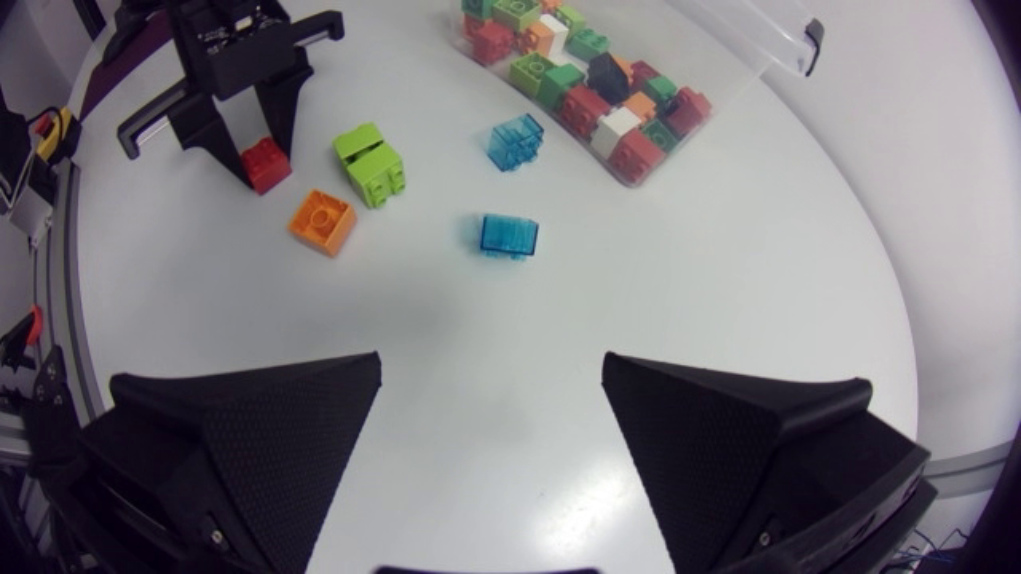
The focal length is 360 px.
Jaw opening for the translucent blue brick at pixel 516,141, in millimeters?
Roughly 42 mm.
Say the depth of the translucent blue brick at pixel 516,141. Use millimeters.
Close to 231 mm.
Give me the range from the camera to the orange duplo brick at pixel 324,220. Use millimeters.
I'd estimate 217 mm.
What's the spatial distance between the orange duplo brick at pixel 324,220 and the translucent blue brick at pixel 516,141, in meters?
About 0.137 m apart.
